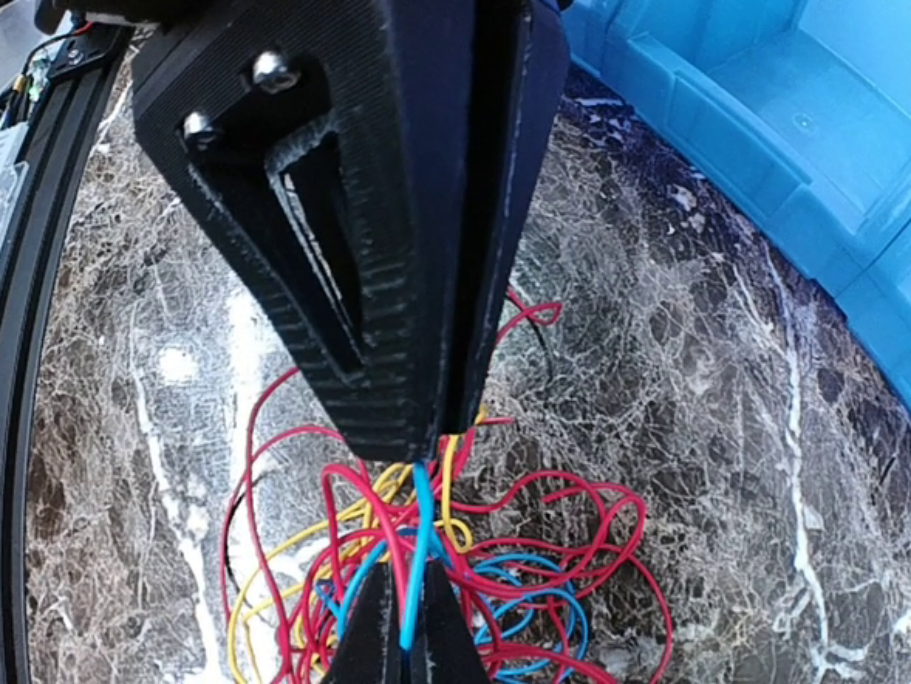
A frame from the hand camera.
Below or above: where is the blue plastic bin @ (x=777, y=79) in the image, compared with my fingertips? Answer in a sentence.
The blue plastic bin @ (x=777, y=79) appears above the fingertips in the image.
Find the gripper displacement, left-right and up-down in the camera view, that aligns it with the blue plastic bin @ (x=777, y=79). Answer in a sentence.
Jog 9.2 inches right and 4.4 inches up.
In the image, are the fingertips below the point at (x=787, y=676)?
No.
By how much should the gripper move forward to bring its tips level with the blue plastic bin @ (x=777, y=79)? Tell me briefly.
Looks like 9.1 inches.
